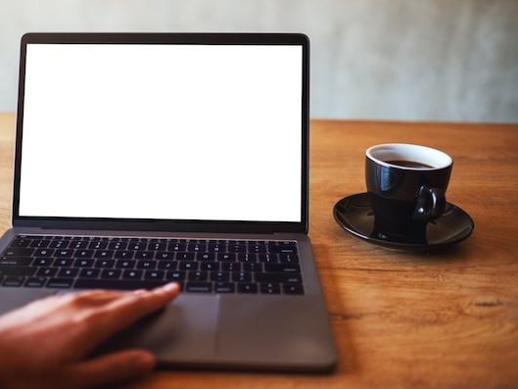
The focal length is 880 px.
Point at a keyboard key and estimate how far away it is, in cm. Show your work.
Pixel: (117, 284)
Edge pixels: (73, 284), (164, 284)
Apparent size = 164 - 73 = 91 px
Actual size ≈ 7.4 cm
Distance = focal length * actual size / apparent size = 880 * 7.4 / 91 = 71.6 cm
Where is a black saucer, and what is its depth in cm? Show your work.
Pixel: (435, 230)
Edge pixels: (333, 216), (471, 232)
Apparent size = sqrt((471 - 333)^2 + (232 - 216)^2) = 139 px
Actual size ≈ 13.2 cm
Distance = focal length * actual size / apparent size = 880 * 13.2 / 139 = 83.6 cm
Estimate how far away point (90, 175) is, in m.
0.828
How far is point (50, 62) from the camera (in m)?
0.835
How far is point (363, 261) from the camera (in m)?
0.788
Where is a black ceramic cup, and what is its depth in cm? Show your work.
Pixel: (405, 189)
Edge pixels: (400, 241), (410, 144)
Apparent size = sqrt((410 - 400)^2 + (241 - 144)^2) = 98 px
Actual size ≈ 8.9 cm
Distance = focal length * actual size / apparent size = 880 * 8.9 / 98 = 79.9 cm
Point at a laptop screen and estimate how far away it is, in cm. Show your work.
Pixel: (162, 131)
Edge pixels: (19, 131), (303, 133)
Apparent size = sqrt((303 - 19)^2 + (133 - 131)^2) = 284 px
Actual size ≈ 26.7 cm
Distance = focal length * actual size / apparent size = 880 * 26.7 / 284 = 82.7 cm
